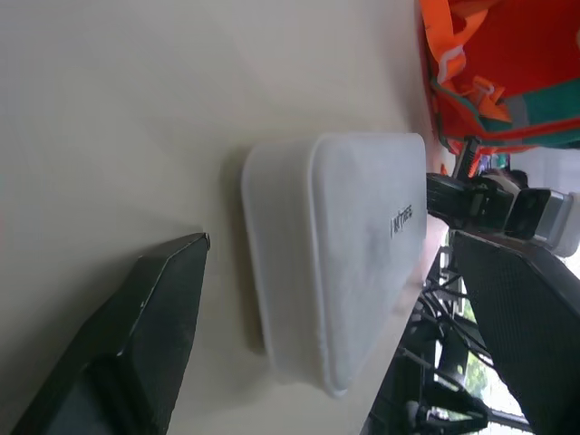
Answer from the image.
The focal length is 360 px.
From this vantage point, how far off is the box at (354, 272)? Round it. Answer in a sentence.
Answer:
That's 0.11 meters.
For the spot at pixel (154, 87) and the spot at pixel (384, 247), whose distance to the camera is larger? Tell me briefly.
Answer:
Looks like the spot at pixel (384, 247).
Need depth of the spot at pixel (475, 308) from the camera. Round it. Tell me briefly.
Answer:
Approximately 0.09 meters.
